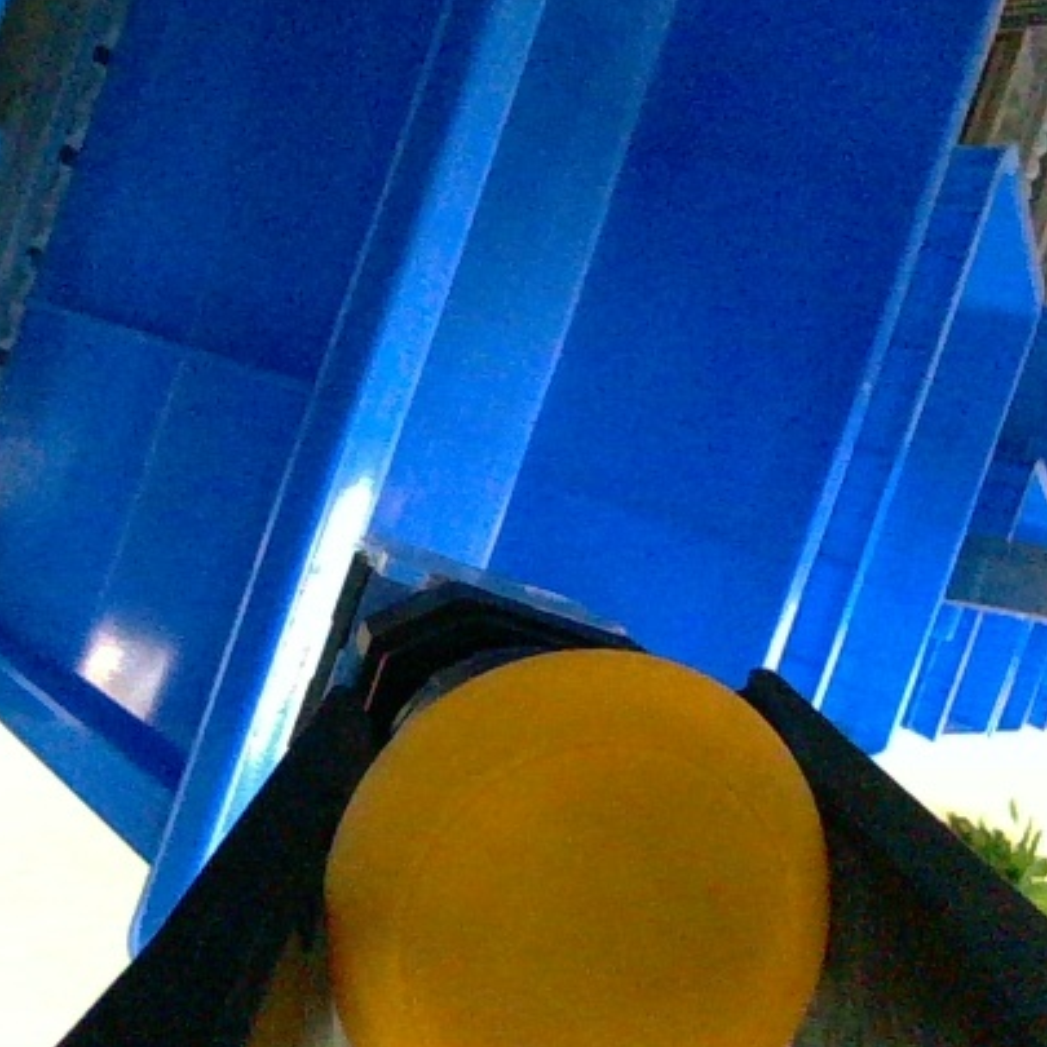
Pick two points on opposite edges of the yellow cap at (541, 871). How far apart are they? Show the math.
Physical size ≈ 3.7 cm
Edge pixels: (329, 871), (825, 871)
Size in pixels = 825 - 329 = 496 px
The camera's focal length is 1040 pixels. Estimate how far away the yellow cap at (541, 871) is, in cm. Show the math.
Depth = focal length × physical size / size in pixels = 1040 × 3.7 / 496 = 7.8 cm
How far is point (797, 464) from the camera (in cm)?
46.9
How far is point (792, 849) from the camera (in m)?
0.08
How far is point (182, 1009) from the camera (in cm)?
6.1
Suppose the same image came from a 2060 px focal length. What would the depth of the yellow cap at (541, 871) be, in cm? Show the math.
Depth = focal length × physical size / size in pixels = 2060 × 3.7 / 496 = 15.4 cm
